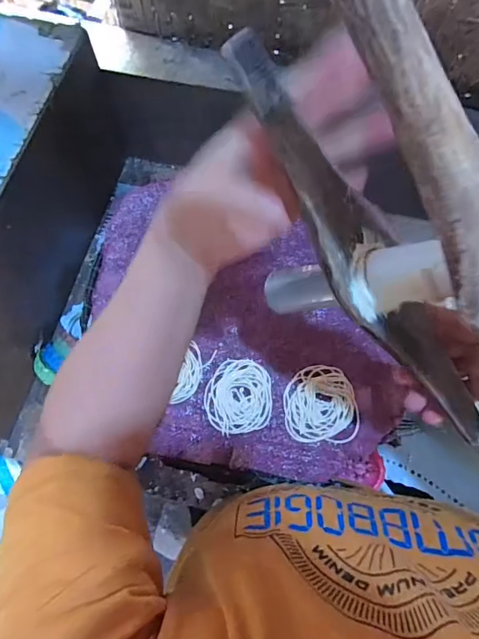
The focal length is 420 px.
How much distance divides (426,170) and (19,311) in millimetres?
519

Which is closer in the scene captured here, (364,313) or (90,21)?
(364,313)

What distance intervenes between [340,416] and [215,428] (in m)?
0.122

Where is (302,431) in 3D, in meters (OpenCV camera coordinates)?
(0.061, 0.107, 0.407)

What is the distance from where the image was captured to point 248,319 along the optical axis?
455 mm

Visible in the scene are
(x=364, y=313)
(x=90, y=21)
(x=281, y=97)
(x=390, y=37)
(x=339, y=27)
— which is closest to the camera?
(x=390, y=37)

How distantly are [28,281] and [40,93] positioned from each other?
23.3 cm

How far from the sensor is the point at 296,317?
17.71 inches

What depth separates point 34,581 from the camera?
0.216 meters

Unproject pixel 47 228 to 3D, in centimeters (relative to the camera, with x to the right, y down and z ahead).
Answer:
(-26.0, -12.4, 57.6)

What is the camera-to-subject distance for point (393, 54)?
5.90 inches

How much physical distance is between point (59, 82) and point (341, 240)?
0.473m

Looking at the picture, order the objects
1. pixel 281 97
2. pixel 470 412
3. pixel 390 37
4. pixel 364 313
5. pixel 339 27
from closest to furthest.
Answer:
pixel 390 37, pixel 281 97, pixel 364 313, pixel 470 412, pixel 339 27

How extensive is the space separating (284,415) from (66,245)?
42.0cm

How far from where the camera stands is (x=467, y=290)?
0.630ft

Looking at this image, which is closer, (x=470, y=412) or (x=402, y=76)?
(x=402, y=76)

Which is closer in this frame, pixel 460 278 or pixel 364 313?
pixel 460 278

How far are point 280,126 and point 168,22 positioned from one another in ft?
2.227

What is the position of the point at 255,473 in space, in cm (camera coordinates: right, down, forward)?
(1.4, 14.0, 38.7)

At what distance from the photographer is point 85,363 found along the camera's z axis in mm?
297

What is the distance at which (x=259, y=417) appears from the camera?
0.413 metres

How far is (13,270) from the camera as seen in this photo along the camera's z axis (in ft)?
1.692

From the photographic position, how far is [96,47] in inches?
28.85
